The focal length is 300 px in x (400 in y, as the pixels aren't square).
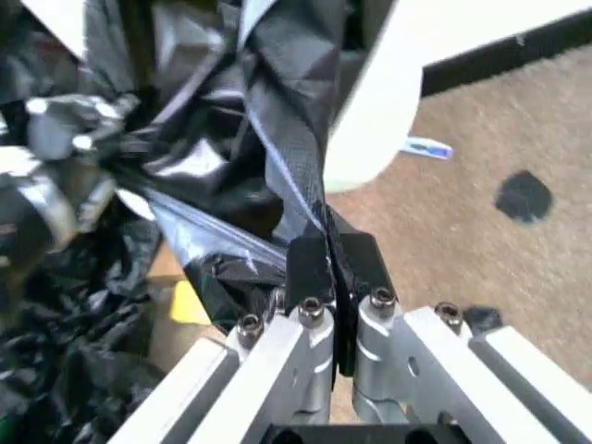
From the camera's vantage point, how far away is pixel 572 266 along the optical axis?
1.265 feet

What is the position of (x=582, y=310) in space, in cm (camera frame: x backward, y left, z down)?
(-36.7, -35.8, 7.8)

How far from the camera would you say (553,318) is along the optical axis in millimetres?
377

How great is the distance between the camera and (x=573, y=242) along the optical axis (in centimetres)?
39.3

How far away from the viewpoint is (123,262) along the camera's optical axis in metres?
0.66

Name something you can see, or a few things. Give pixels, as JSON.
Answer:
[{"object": "trash bin", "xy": [384, 103]}]

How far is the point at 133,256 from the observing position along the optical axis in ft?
2.19

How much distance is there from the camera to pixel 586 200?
0.40 meters

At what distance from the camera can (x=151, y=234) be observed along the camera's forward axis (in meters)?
0.68

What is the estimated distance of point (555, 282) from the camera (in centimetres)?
38.8

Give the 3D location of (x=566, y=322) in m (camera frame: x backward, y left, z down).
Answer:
(-0.370, -0.341, 0.090)
